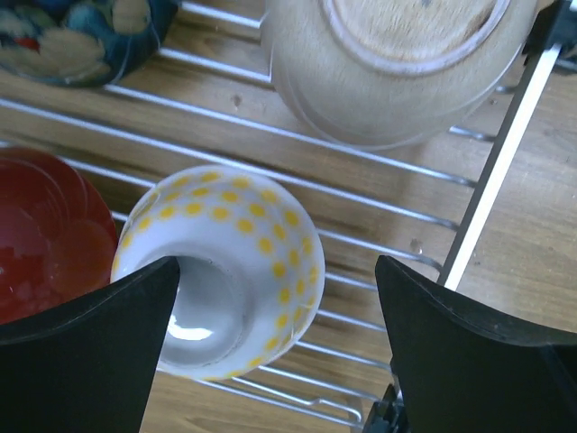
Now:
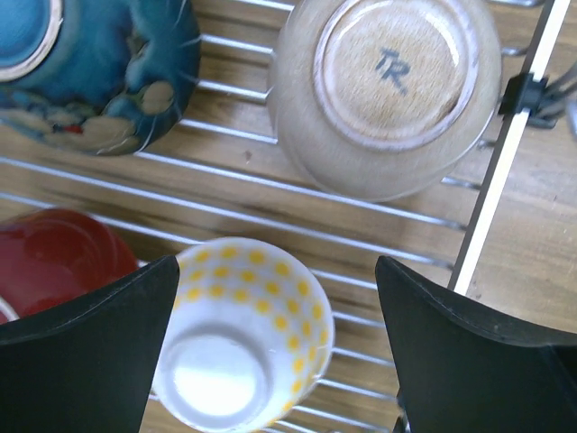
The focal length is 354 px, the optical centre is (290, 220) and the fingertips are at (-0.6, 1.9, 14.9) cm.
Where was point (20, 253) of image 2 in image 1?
out of view
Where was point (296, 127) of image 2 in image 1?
[295, 46]
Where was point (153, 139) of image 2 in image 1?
[128, 70]
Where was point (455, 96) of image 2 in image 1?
[488, 9]
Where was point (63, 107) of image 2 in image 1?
[12, 11]
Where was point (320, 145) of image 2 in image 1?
[323, 68]
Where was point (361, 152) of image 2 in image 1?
[371, 76]
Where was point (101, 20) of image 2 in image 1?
out of view
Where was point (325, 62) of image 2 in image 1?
out of view
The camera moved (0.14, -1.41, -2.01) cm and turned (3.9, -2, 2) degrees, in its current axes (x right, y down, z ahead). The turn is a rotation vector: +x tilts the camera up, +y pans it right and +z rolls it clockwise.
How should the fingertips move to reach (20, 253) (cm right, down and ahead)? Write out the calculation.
Match in image 1: out of view, so can't triangulate
Depth ≈ 18.2 cm
Right of the camera ≈ -14.1 cm
Down from the camera ≈ 1.7 cm
Offset = (right, down, depth) − fingertips = (-14.1, 1.7, 18.2) − (-0.6, 1.9, 14.9) = (-13.5, -0.2, 3.3) cm
Would the fingertips close on that exact spot? no
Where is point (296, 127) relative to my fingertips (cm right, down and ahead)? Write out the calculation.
Match in image 1: (295, 46)
Lens distortion: small
With the camera's turn undone = (295, 46) rotated by (-3.9, 2, -2) degrees = (302, 75)
Shift in y = 75 − 127 = -52 px
Pixels from centre = 75 − 220 = -145 px
Depth = (focal length × move down − pixels from centre × move ahead) ÷ shift = (354 × (-1.41) − (-145) × (-2.01)) ÷ (-52) = (-499.14 − 291.45) ÷ (-52) = -790.59 ÷ (-52) = 15.2 cm
Right of the camera = (x − centre x) × depth ÷ focal length = (296 − 290) × 15.2 ÷ 354 = 0.3 cm
Down from the camera = (y − centre y) × depth ÷ focal length = (127 − 220) × 15.2 ÷ 354 = -4.0 cm
Offset = (right, down, depth) − fingertips = (0.3, -4.0, 15.2) − (-0.6, 1.9, 14.9) = (0.9, -5.9, 0.3) cm
Would the fingertips close on that exact spot? no
